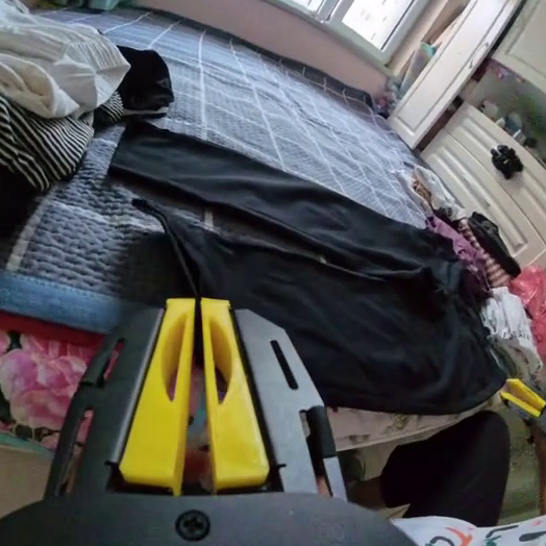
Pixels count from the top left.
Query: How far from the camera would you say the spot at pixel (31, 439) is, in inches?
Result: 5.8
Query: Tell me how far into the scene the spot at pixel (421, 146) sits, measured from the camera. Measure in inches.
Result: 70.8
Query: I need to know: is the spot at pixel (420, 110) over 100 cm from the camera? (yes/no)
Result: yes
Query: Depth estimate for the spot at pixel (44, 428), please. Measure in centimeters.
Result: 15.2
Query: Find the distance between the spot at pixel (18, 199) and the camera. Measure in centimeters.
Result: 16.8
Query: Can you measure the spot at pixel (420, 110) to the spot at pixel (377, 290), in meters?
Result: 1.922
